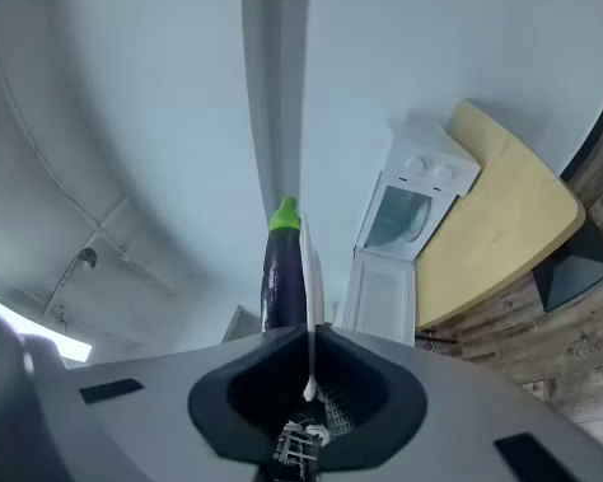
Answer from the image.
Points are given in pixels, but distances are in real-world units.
Length of the straight line joining the spot at pixel (408,70) and the spot at pixel (157,242)? Answer in a sentence. I'd say 3.02 m.
Using depth, how far is the spot at pixel (341,110) from the spot at pixel (138,284)? Tell me briefly. Straight line: 3.07 m.
Depth check: is the spot at pixel (255,262) in front of the spot at pixel (157,242) from the camera's point of view? (Y/N) Y.
What's the z-distance of the spot at pixel (159,110) from the camera? Answer in a sentence. That's 0.74 m.
Is the spot at pixel (341,110) farther from the camera than the spot at pixel (138,284)? (Y/N) N.
Determine whether the spot at pixel (325,216) is positioned farther from the camera than the spot at pixel (408,70). (Y/N) Y.
